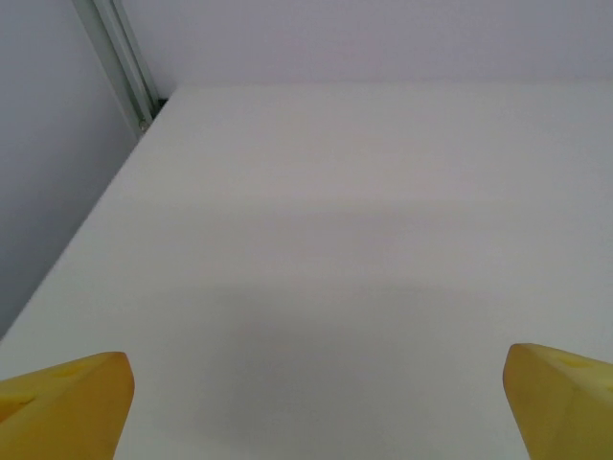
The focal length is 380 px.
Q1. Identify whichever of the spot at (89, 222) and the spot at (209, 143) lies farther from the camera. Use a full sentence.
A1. Of the spot at (89, 222) and the spot at (209, 143), the one with the larger depth is the spot at (209, 143).

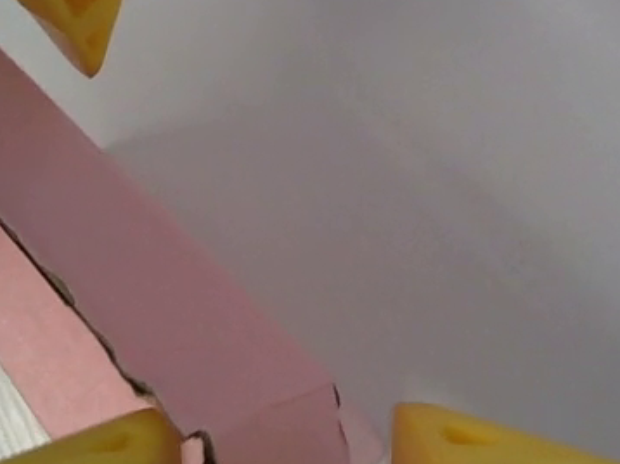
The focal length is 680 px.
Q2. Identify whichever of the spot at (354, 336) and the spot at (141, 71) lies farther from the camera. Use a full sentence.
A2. Of the spot at (354, 336) and the spot at (141, 71), the one with the larger depth is the spot at (141, 71).

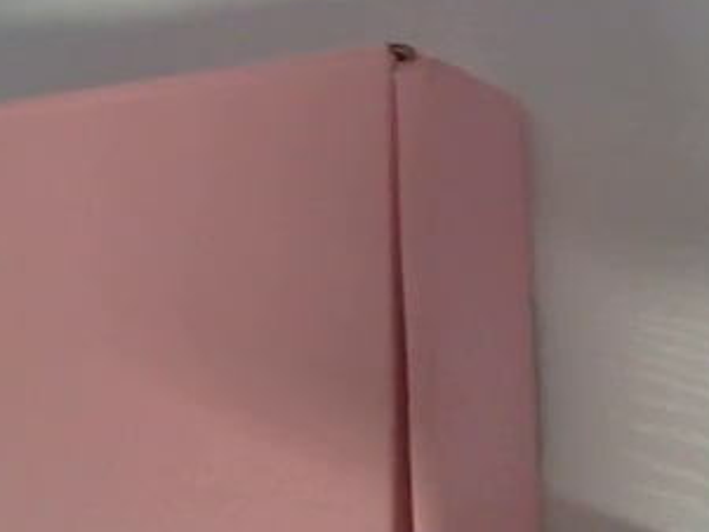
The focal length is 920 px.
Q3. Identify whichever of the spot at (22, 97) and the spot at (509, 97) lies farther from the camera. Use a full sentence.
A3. Of the spot at (22, 97) and the spot at (509, 97), the one with the larger depth is the spot at (22, 97).

